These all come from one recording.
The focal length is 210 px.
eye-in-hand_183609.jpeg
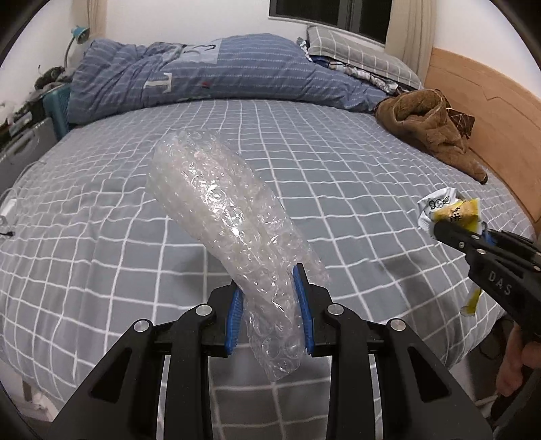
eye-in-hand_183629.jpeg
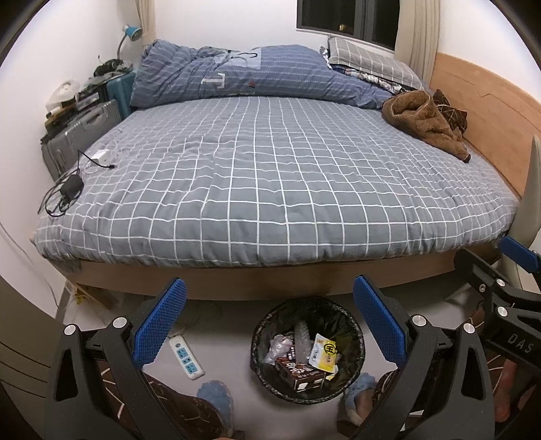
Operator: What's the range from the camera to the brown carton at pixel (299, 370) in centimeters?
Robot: 46.2
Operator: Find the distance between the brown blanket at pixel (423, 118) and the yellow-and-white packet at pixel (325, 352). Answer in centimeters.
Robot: 100.0
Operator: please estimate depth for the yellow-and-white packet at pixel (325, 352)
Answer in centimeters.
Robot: 49.7
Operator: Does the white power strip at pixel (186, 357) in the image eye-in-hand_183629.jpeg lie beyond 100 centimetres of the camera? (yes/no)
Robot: no
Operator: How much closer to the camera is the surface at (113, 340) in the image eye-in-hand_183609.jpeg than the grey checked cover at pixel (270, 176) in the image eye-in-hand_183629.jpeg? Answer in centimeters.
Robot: 29.8
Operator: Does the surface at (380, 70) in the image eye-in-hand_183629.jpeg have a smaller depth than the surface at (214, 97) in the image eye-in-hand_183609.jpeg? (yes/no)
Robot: no
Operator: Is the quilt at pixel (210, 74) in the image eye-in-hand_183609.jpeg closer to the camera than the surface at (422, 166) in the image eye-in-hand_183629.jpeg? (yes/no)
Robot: no
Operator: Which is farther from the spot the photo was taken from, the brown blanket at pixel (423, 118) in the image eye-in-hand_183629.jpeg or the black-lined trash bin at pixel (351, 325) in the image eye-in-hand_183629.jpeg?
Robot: brown blanket
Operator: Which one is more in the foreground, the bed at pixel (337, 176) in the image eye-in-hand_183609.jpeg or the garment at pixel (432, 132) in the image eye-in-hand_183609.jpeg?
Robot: bed
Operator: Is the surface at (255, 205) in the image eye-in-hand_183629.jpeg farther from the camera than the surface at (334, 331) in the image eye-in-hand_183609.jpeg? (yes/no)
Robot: yes
